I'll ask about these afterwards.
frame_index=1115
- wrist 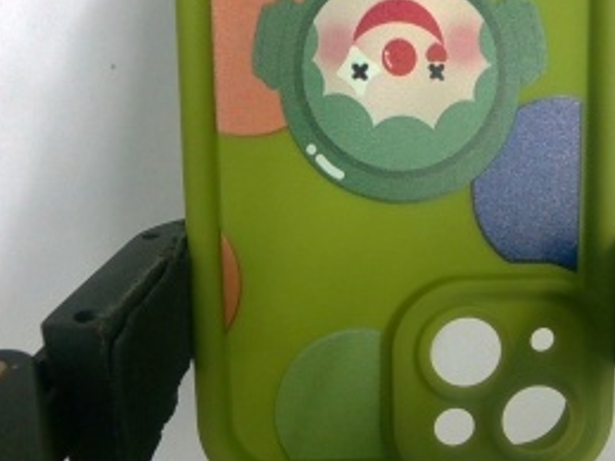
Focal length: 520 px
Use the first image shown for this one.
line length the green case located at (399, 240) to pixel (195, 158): 3 centimetres.
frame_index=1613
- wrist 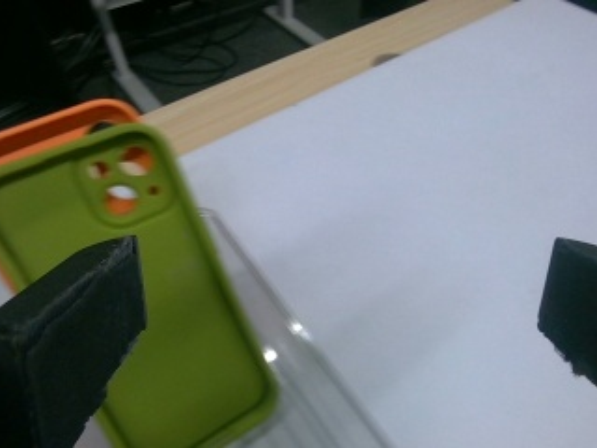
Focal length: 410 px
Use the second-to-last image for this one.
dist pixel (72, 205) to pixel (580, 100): 14 centimetres.
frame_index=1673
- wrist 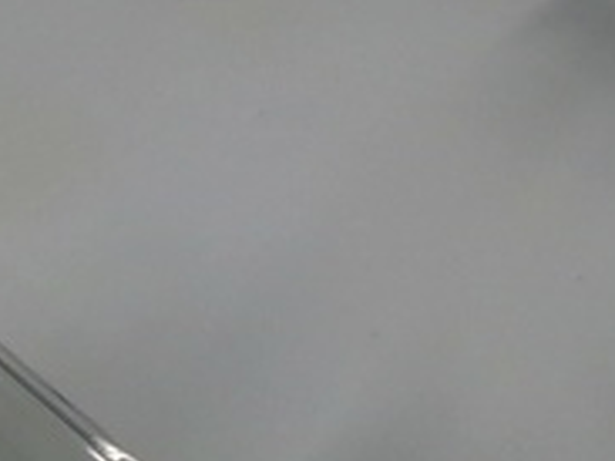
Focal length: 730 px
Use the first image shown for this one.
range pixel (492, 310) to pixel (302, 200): 3 centimetres.
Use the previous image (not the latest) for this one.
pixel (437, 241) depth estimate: 28 centimetres.
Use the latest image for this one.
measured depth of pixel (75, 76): 28 centimetres.
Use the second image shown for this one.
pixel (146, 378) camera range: 18 centimetres.
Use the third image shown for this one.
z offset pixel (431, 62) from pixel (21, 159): 6 centimetres.
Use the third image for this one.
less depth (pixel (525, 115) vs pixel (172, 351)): Pixel (172, 351).
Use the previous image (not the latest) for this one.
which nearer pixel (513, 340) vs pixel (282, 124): Pixel (513, 340).
